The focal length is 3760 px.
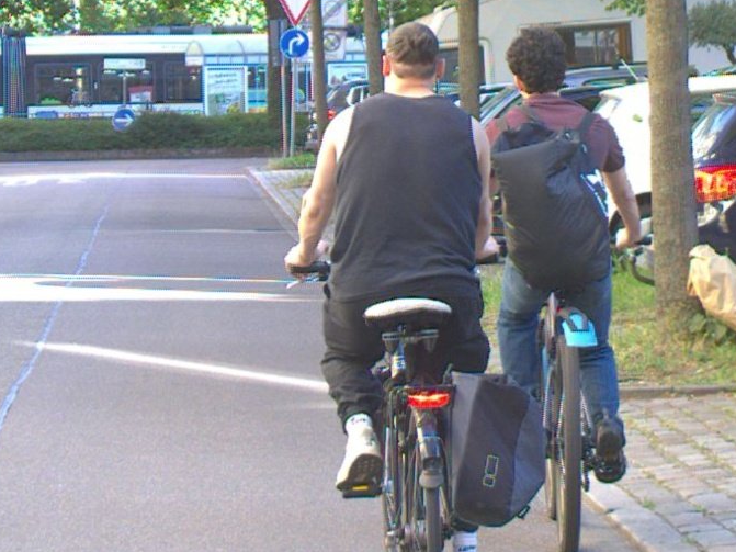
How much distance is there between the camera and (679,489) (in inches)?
596

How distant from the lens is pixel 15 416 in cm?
1863

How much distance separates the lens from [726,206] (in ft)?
64.3

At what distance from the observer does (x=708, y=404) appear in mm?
18517

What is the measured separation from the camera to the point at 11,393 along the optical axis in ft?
66.0

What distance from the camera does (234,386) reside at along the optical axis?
20.8 m

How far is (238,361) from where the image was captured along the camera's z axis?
22.6 m

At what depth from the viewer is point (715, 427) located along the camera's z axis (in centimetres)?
1742
